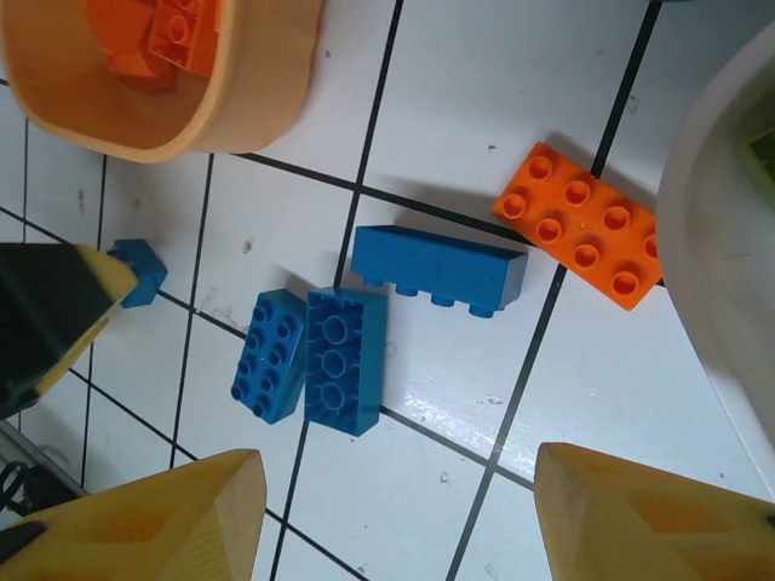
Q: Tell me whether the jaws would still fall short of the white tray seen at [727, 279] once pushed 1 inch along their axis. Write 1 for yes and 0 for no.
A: 1
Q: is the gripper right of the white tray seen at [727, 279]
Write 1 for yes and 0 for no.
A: 0
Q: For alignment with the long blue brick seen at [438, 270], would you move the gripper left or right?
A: right
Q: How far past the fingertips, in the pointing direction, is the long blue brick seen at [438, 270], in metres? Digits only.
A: 0.097
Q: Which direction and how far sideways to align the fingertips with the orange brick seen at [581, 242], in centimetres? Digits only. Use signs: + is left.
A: -6.8
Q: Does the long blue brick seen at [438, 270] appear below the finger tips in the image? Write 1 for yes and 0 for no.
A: 0
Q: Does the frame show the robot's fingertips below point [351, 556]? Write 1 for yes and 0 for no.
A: 0
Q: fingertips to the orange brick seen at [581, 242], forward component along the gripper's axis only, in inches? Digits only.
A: 3.8
